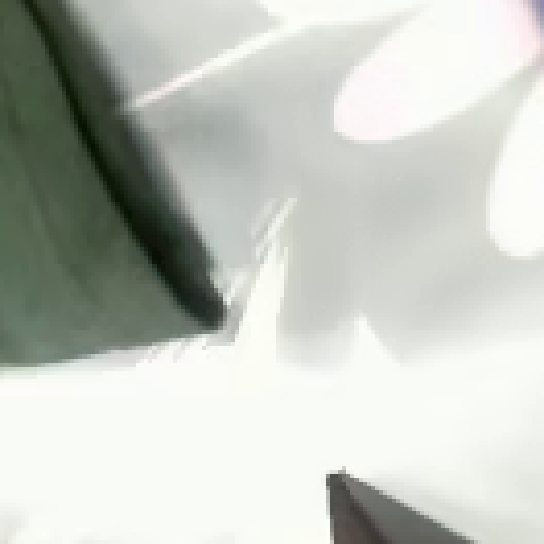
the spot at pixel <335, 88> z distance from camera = 15.3 cm.
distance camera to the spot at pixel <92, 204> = 18.7 cm.
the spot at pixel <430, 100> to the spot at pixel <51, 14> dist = 6.6 cm.
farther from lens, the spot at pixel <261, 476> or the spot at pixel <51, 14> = The spot at pixel <261, 476>.
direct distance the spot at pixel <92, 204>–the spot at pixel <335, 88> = 5.9 cm.
